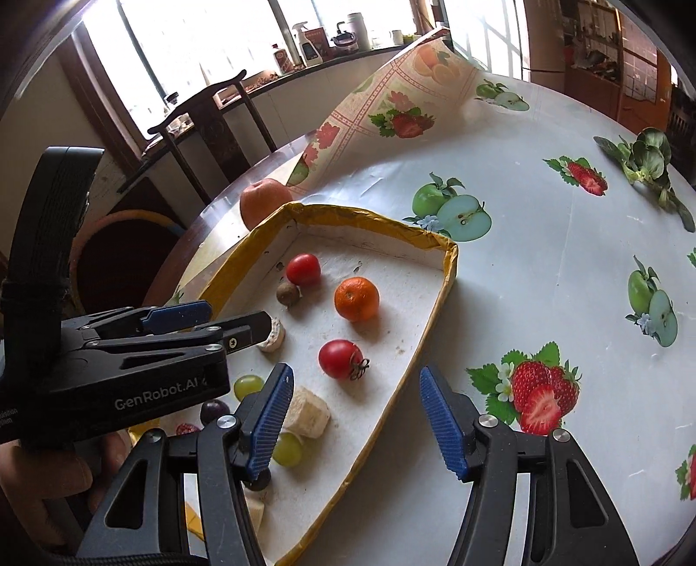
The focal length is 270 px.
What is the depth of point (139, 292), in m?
1.010
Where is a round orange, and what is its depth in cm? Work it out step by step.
Pixel: (356, 297)
Endpoints: (334, 299), (379, 299)
Size in pixels = 379 - 334 = 45 px
Physical size: about 3.5 cm
Depth = focal length * physical size / size in pixels = 270 * 3.5 / 45 = 21.0 cm
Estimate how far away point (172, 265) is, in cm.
42.9
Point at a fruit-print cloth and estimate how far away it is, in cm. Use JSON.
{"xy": [409, 105], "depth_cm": 32.3}
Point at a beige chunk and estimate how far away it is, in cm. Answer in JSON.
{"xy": [308, 415], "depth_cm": 16.1}
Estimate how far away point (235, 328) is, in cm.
13.4
